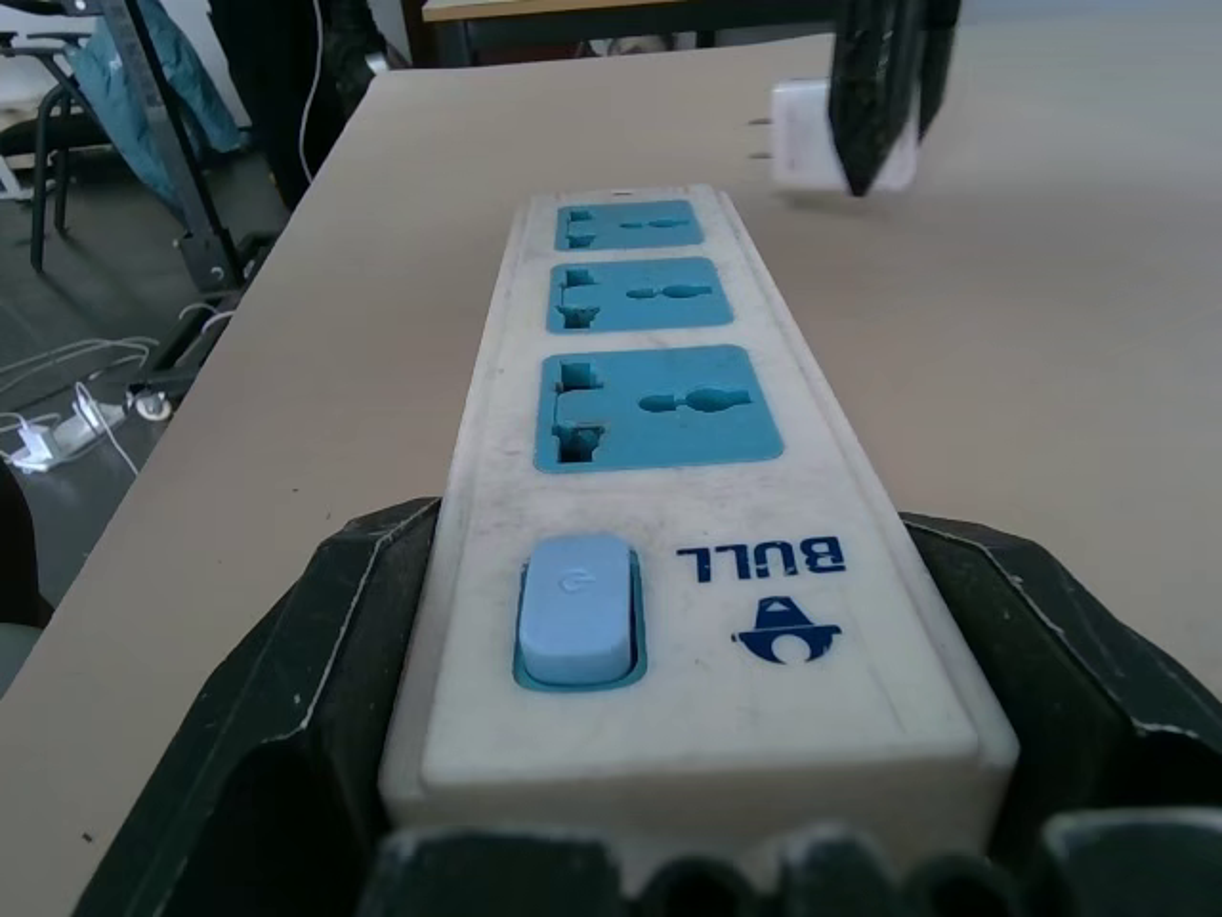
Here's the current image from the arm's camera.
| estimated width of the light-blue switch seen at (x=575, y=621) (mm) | 10 |
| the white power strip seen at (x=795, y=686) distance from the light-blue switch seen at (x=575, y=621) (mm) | 21 |
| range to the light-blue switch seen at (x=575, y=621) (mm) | 71 |
